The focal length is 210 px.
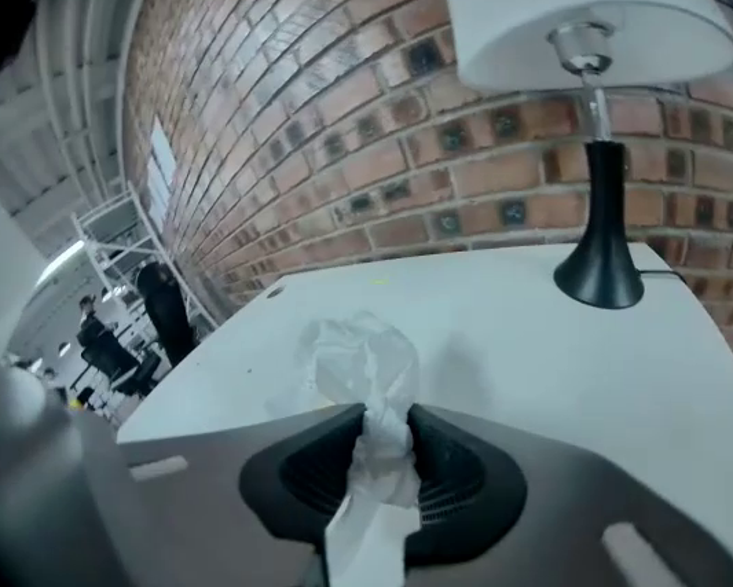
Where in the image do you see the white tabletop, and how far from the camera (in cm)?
[521,353], 12.9 cm

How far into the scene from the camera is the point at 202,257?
1.019 metres

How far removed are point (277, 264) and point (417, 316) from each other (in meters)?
0.550

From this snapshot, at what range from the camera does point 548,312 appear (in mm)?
147

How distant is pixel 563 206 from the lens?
0.199 meters

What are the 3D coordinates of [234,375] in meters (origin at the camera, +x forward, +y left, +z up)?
(0.260, 0.189, -0.114)

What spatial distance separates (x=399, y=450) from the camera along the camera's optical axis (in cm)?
9.4

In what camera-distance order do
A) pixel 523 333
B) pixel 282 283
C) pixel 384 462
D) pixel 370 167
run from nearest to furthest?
pixel 384 462, pixel 523 333, pixel 370 167, pixel 282 283

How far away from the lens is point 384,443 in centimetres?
9.7

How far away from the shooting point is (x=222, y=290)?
1.148 m

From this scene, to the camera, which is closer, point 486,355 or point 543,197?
point 486,355

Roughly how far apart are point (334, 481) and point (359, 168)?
0.392 m

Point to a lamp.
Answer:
[601, 250]

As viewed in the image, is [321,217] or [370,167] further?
[321,217]

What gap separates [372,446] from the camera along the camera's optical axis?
0.097 metres

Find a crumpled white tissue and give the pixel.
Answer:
[360,362]

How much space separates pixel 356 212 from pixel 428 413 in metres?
0.365

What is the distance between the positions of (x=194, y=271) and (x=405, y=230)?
5.342 feet

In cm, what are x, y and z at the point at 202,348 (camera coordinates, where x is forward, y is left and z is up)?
(40.2, 37.3, -12.0)

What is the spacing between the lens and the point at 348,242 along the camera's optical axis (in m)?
0.439
